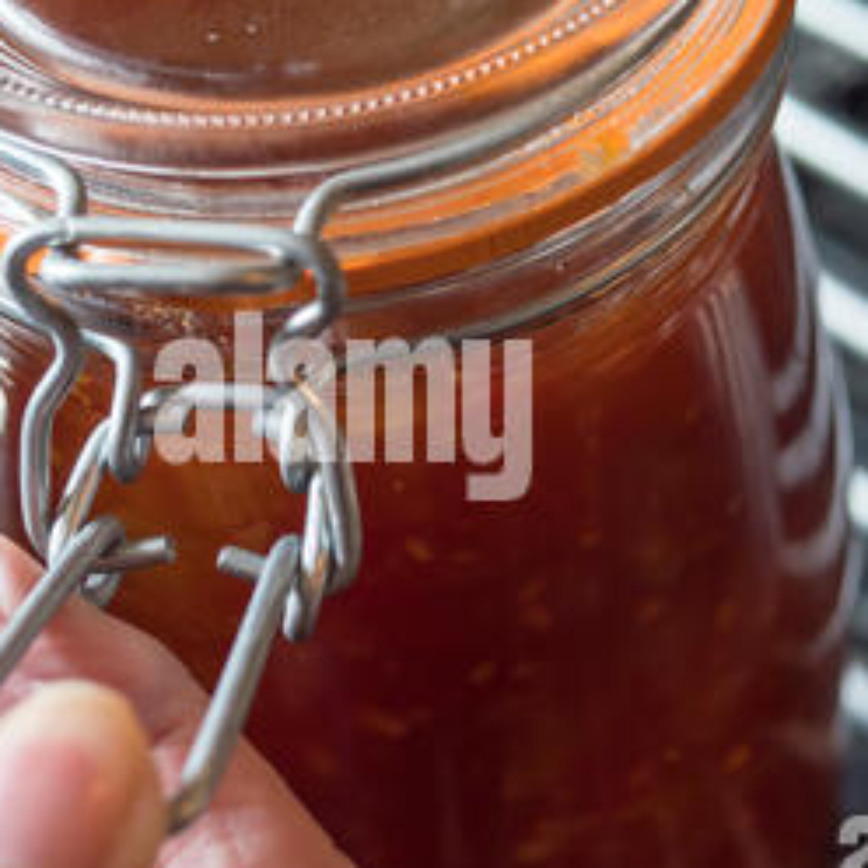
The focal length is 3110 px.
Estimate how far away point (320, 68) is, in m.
0.325
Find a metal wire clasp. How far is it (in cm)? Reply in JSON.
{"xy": [138, 428], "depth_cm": 30.8}
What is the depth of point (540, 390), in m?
0.334
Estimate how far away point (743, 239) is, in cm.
35.5
